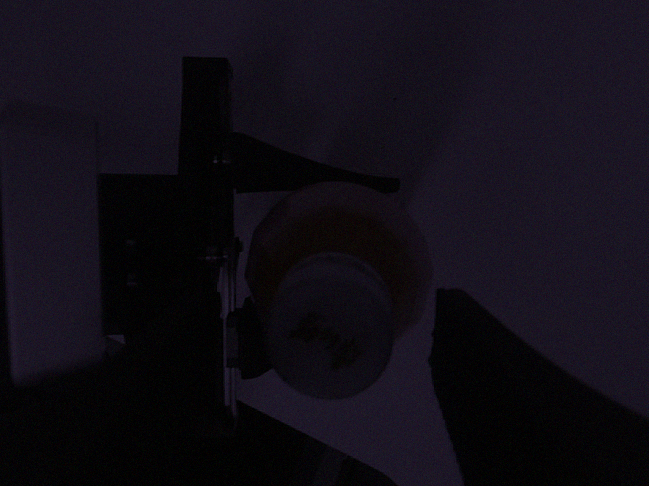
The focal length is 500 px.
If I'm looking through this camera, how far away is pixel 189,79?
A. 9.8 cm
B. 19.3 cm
B. 19.3 cm
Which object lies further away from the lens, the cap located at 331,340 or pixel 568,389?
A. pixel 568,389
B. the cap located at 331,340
B. the cap located at 331,340
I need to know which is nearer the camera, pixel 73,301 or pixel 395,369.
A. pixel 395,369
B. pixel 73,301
B. pixel 73,301
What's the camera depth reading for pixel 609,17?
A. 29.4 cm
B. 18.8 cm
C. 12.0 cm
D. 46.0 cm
A. 29.4 cm
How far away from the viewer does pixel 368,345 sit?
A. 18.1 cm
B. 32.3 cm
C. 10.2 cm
C. 10.2 cm
